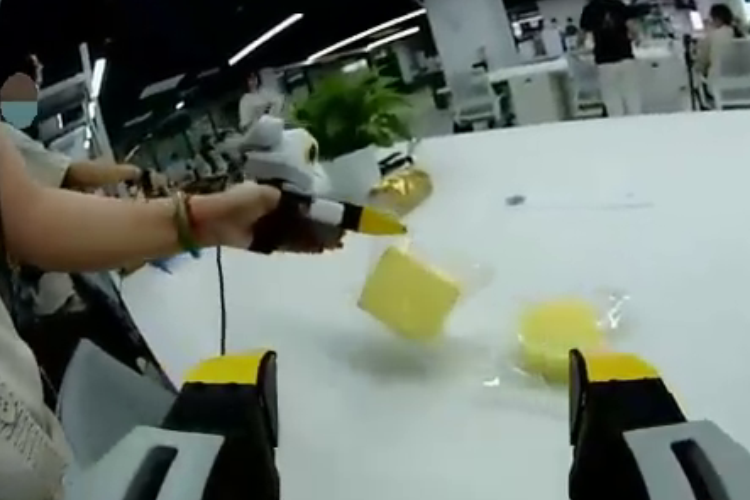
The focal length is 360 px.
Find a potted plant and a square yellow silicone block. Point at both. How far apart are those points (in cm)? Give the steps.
Potted plant: pixel (354, 114), depth ≈ 85.5 cm
Square yellow silicone block: pixel (410, 295), depth ≈ 35.6 cm
Gap in the image plane ≈ 34.4 cm
Depth gap = 85.5 - 35.6 = 49.9 cm
Total distance = √(gap in the image plane² + depth gap²) = √(34.4² + 49.9²) = 60.6 cm
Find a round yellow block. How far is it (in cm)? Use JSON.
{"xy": [552, 326], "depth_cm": 30.1}
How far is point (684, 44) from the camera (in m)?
2.383
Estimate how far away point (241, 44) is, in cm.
471.4
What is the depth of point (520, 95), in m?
3.222
